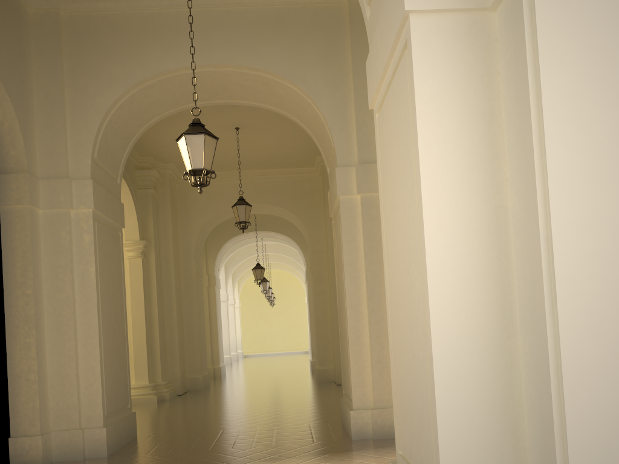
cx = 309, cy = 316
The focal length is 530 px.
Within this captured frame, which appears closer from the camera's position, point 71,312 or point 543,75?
point 543,75

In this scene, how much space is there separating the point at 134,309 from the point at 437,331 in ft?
39.3

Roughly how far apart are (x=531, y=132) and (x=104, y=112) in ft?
21.8

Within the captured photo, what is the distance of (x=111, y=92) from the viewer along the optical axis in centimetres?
773

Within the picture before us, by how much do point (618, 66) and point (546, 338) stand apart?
1.57m

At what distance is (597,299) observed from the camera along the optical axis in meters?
2.91

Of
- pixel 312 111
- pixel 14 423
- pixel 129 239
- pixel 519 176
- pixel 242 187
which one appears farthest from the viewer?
pixel 242 187

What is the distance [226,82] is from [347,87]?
1.97 m

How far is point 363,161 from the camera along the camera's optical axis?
7743 millimetres

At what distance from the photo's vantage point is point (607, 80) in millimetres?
2952

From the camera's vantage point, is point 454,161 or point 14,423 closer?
point 454,161

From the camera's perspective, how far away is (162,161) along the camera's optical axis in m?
14.8

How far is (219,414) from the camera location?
1100 cm

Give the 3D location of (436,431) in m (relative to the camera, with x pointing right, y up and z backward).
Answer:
(0.79, -0.71, -3.28)

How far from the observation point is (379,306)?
7.69 metres

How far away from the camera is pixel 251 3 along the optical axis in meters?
7.80

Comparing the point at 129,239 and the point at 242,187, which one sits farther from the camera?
the point at 242,187

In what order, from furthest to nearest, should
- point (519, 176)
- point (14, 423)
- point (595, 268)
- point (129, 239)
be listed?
point (129, 239), point (14, 423), point (519, 176), point (595, 268)

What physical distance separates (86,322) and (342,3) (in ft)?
19.8

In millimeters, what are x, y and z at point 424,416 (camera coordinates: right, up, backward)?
(773, -677, -3574)

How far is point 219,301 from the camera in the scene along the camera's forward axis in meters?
21.8

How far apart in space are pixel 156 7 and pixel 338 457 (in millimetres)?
6896

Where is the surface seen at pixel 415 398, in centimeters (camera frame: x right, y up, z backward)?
(76, -59, -379)
